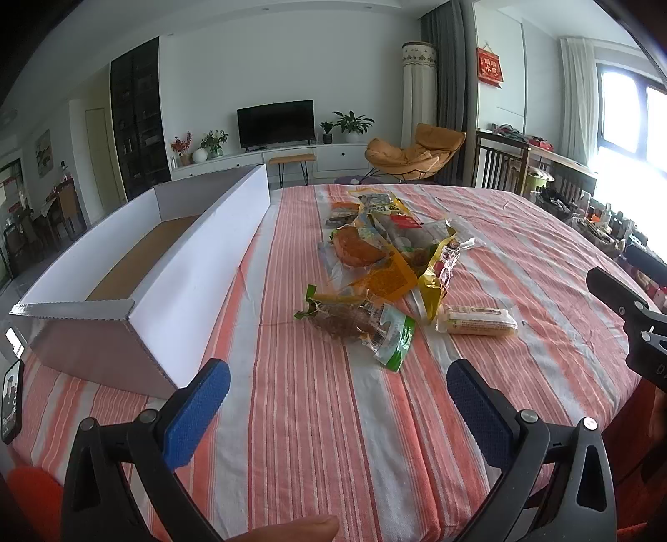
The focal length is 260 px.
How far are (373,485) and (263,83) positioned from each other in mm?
3058

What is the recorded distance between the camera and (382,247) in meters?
0.280

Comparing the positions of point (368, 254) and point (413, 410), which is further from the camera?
point (368, 254)

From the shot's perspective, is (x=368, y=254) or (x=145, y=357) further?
(x=368, y=254)

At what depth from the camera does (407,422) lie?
154 millimetres

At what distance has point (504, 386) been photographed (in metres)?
0.163

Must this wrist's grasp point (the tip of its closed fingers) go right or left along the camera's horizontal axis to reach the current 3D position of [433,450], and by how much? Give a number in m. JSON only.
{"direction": "right", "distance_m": 0.063}

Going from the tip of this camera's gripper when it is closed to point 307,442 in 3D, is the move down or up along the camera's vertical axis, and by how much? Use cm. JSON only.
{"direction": "down", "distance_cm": 7.1}

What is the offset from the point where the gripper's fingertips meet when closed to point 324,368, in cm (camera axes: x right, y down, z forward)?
(-1.0, 3.2, 6.8)

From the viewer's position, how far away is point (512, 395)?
155mm

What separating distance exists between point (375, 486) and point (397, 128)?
3061mm

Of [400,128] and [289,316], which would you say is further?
[400,128]

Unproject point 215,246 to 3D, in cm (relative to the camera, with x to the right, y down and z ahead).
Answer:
(-13.2, -4.1, 25.2)

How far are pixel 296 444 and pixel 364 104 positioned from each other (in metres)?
2.984

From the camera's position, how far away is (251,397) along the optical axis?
176mm

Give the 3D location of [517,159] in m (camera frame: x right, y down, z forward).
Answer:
(1.357, -0.946, 1.408)

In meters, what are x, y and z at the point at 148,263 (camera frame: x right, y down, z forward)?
(-0.322, -0.035, 0.348)

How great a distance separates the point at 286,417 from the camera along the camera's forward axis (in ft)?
0.535

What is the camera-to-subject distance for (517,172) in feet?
4.930

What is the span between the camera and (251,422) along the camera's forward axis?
0.158 m

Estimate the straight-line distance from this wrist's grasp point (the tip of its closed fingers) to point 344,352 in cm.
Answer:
8.1

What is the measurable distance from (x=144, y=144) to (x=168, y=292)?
10.579ft

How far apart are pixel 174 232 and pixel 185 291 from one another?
0.349 metres

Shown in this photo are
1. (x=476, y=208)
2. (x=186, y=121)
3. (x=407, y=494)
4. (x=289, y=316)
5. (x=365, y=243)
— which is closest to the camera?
(x=407, y=494)

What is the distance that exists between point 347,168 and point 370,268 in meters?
2.548

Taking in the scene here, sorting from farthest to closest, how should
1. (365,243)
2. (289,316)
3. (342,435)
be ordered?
(365,243)
(289,316)
(342,435)

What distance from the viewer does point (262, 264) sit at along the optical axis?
1.117ft
